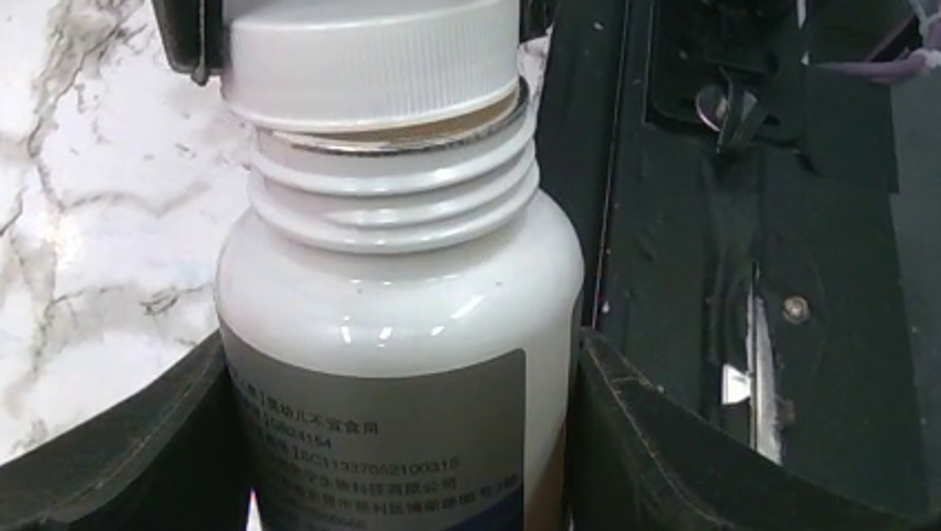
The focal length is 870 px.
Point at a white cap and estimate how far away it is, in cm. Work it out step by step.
Pixel: (353, 41)
Edge pixels: (229, 44), (515, 44)
Apparent size = 515 - 229 = 286 px
Actual size ~ 3.2 cm
Distance = focal length * actual size / apparent size = 870 * 3.2 / 286 = 9.7 cm
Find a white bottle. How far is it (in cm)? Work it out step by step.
Pixel: (398, 283)
Edge pixels: (219, 310), (576, 324)
Apparent size = sqrt((576 - 219)**2 + (324 - 310)**2) = 357 px
Actual size ~ 4.5 cm
Distance = focal length * actual size / apparent size = 870 * 4.5 / 357 = 11.0 cm
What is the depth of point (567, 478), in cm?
13.2
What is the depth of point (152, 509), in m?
0.09
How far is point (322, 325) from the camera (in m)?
0.10
